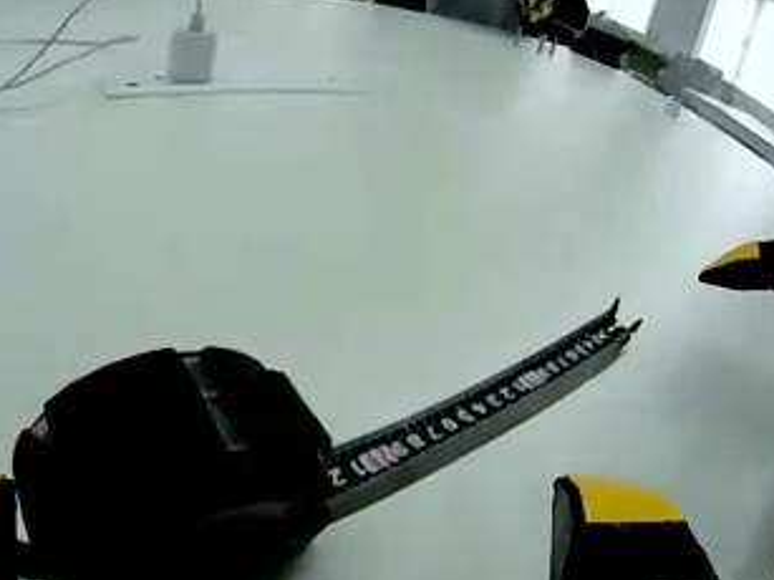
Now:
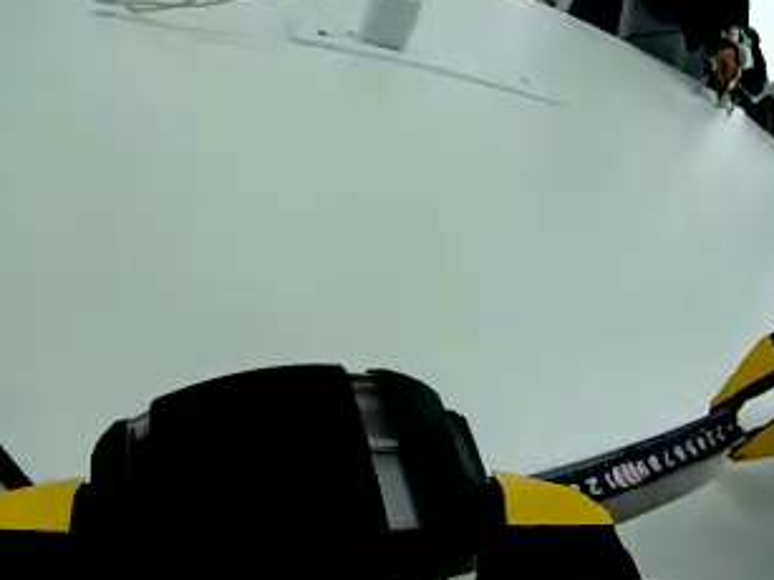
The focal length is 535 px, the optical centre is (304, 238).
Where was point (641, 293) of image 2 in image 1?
[476, 240]
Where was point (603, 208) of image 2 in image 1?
[425, 175]
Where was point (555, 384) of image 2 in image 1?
[406, 337]
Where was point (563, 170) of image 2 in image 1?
[381, 152]
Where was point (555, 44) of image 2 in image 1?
[361, 36]
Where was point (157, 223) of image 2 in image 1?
[23, 290]
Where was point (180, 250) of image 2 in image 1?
[48, 308]
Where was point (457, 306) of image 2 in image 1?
[299, 295]
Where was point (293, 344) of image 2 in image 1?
hidden
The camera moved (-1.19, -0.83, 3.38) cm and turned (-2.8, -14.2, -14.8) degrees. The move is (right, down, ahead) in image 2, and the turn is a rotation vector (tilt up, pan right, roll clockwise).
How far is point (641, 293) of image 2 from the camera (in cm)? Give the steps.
In image 1: (476, 240)
Lens distortion: too large to triangulate
Estimated depth: about 29.7 cm
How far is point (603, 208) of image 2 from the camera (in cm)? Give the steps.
In image 1: (425, 175)
Lens distortion: too large to triangulate
Estimated depth: about 36.8 cm
